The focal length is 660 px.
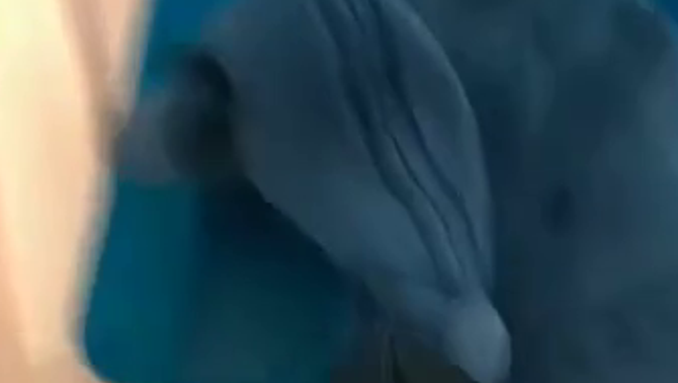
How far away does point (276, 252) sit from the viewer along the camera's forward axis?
237mm

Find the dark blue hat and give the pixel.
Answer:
(492, 183)

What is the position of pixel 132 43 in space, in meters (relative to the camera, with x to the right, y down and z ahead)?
(-0.087, -0.062, 0.280)

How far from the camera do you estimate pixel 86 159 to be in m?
0.258

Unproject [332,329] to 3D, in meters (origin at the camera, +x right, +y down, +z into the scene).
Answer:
(-0.002, 0.048, 0.225)

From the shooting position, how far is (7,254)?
0.243m

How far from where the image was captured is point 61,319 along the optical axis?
0.766 ft

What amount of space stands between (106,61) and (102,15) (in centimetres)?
2.4

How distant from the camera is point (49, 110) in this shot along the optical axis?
267 mm

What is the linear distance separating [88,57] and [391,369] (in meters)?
0.236

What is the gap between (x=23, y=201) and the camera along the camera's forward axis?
25.1cm

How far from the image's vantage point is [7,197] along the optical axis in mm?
252

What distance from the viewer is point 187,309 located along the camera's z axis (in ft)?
0.740

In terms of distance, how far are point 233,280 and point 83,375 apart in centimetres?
6.3
